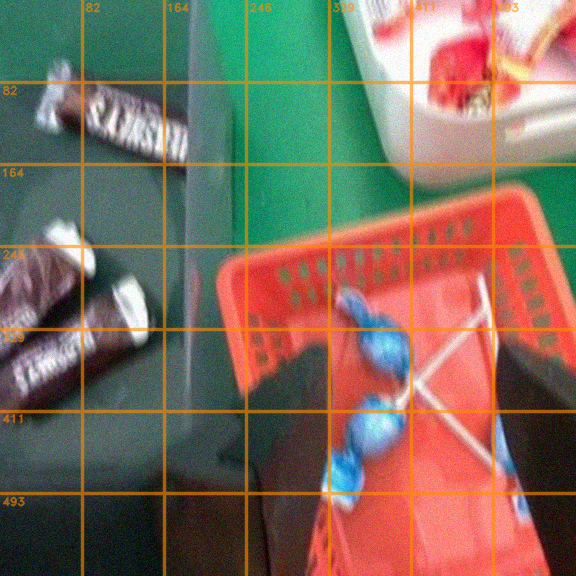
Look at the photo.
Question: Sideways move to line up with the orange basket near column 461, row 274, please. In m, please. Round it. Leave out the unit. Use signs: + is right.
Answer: +0.03

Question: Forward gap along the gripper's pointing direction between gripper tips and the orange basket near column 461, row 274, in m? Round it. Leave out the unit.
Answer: 0.12

